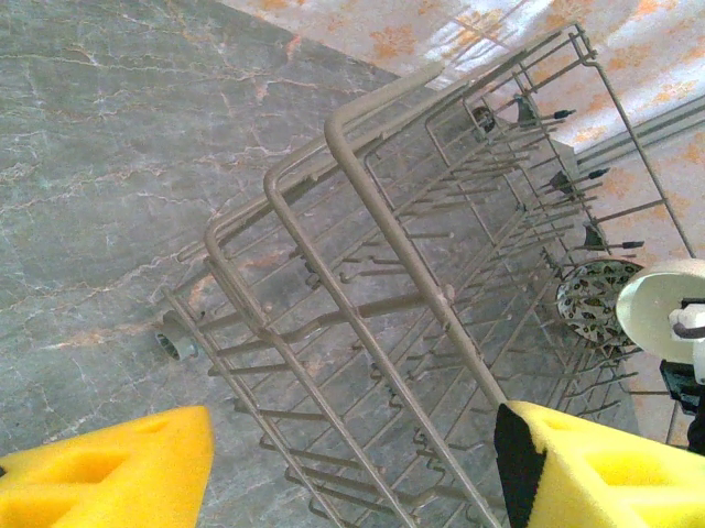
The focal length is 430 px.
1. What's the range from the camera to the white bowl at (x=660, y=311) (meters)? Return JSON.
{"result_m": 0.423}
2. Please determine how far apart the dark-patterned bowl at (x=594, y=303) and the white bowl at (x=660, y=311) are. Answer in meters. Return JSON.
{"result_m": 0.108}
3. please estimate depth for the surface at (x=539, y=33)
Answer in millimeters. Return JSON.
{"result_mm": 487}
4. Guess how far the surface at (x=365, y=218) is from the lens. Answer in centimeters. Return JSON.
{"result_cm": 43.8}
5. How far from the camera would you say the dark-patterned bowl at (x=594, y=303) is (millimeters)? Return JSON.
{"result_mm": 531}
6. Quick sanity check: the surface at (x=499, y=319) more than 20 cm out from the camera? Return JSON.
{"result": true}
